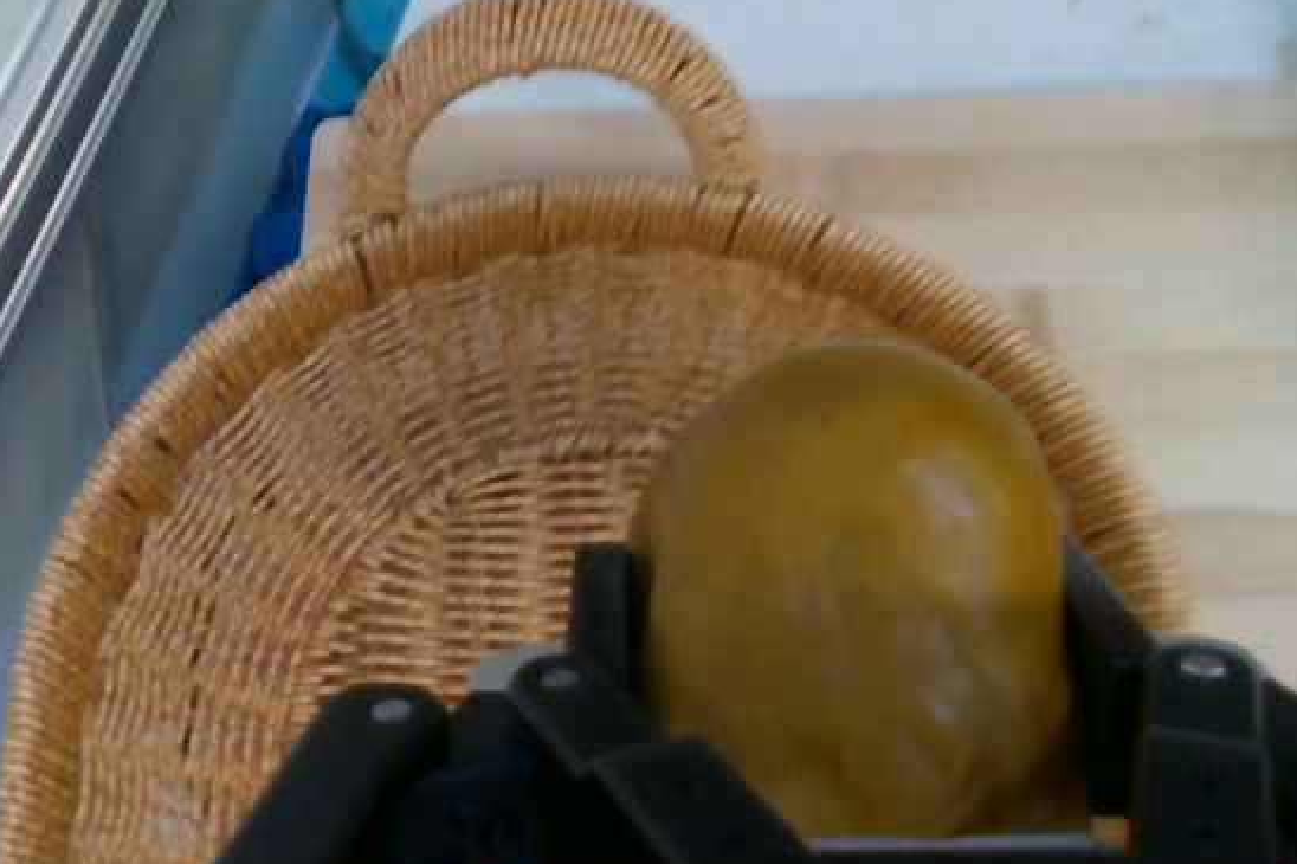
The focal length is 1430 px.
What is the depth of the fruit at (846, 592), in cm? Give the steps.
Real size ≈ 4.7 cm
Endpoints: (644, 606), (1064, 579)
Size in the image = √((1064 - 644)² + (606 - 579)²) = 421 px
Depth = focal length · real size / size in the image = 1430 · 4.7 / 421 = 16.0 cm
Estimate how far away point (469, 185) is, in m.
0.457
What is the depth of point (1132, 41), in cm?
47.3
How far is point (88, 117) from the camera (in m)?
0.569
